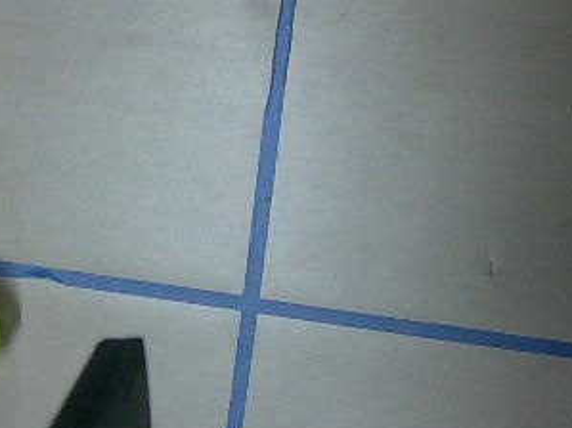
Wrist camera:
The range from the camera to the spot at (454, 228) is fifty-two centimetres.
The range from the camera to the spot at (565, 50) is forty-eight centimetres.
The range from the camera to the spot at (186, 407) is fifty-seven centimetres.
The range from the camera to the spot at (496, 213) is fifty-one centimetres.
